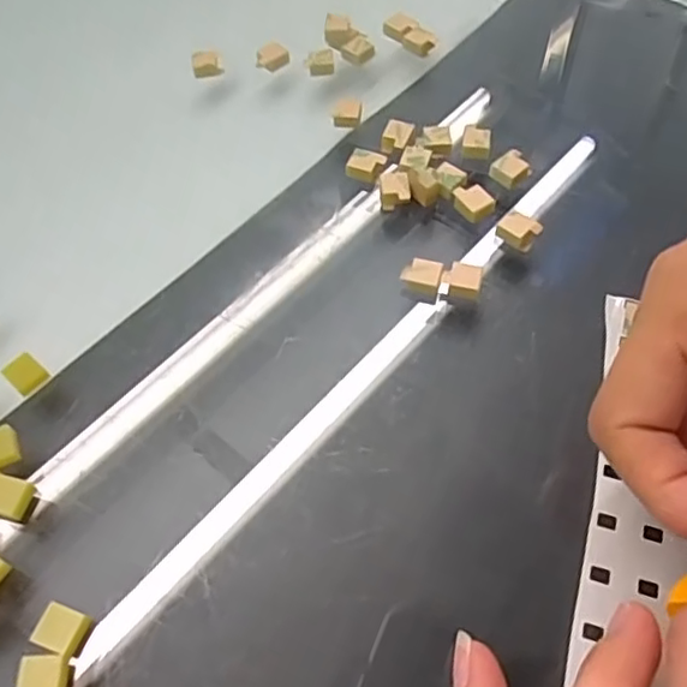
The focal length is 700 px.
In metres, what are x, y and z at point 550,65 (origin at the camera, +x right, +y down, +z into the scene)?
(0.343, -0.460, 1.152)

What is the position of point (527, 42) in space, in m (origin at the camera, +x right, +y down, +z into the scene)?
(0.299, -0.488, 1.130)

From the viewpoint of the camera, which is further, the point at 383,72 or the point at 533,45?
the point at 533,45

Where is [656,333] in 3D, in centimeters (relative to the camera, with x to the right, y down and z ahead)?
(7.0, -0.2, 15.7)

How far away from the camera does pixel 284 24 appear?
0.897m

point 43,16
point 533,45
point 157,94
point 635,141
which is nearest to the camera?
point 43,16

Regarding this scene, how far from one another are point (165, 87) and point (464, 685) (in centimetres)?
94.5

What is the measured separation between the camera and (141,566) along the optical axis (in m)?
0.889

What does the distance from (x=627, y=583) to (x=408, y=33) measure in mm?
228

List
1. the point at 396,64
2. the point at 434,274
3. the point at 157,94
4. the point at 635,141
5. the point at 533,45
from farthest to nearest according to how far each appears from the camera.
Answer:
1. the point at 635,141
2. the point at 533,45
3. the point at 157,94
4. the point at 396,64
5. the point at 434,274

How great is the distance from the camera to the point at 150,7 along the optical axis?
878mm

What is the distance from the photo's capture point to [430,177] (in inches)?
9.57

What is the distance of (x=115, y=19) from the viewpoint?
0.886 meters

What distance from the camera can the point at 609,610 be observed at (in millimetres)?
175

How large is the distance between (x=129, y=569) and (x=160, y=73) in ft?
2.143

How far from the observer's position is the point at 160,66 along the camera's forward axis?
3.070ft

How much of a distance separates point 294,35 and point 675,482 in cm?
88.4

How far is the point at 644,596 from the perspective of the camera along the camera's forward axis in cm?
17.7

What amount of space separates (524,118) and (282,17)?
1.759 feet

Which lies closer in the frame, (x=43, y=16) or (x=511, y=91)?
(x=43, y=16)

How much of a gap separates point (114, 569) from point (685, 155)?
3.909 feet

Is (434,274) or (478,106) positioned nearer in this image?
(434,274)

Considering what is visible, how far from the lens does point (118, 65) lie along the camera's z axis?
932 mm
